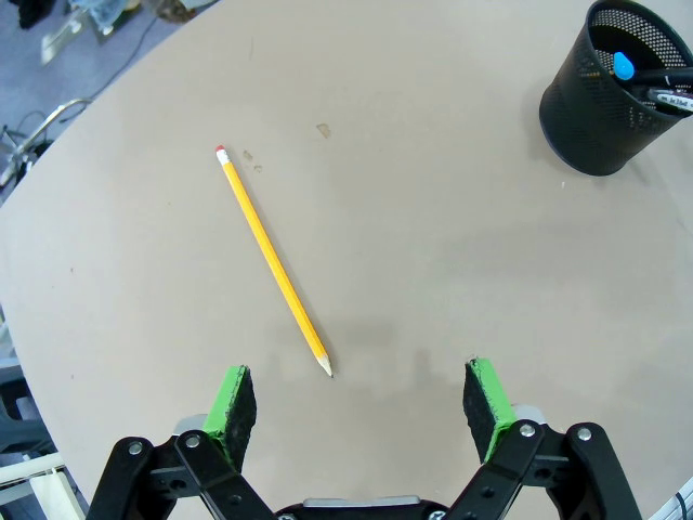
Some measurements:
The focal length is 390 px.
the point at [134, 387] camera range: 26.8 cm
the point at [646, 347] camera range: 21.5 cm
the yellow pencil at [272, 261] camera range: 25.5 cm
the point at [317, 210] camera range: 26.0 cm
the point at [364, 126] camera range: 26.2 cm
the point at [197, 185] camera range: 27.7 cm
